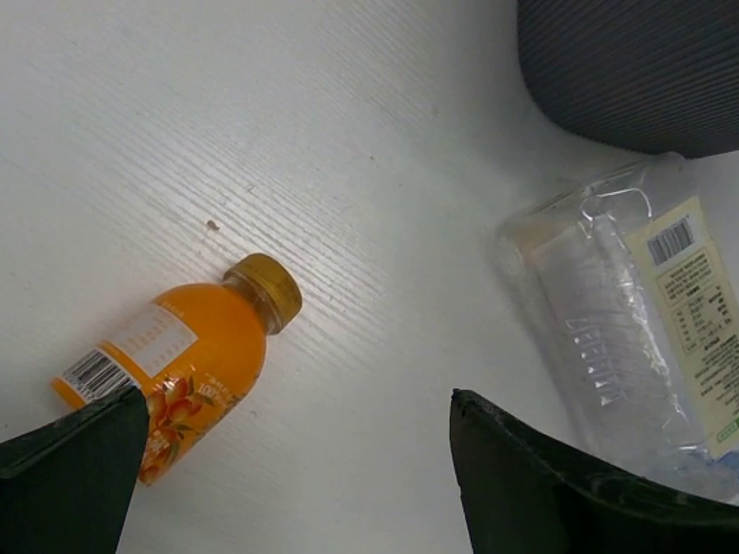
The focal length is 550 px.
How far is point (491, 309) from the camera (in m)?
0.344
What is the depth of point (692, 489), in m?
0.319
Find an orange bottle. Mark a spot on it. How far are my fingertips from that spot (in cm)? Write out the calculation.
Where the fingertips would meet: at (295, 400), depth: about 14.9 cm
Orange bottle: at (194, 347), depth: about 23.0 cm
Ahead = object depth - fingertip depth = 23.0 - 14.9 = 8.1 cm
Right of the fingertips: about -4.6 cm
Down from the fingertips: about -1.3 cm
Distance = sqrt(ahead^2 + right^2 + down^2) = sqrt(8.1^2 + (-4.6)^2 + (-1.3)^2) = 9.4 cm
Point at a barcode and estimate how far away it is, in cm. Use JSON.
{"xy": [677, 237], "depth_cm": 28.1}
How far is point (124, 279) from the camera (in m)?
0.281
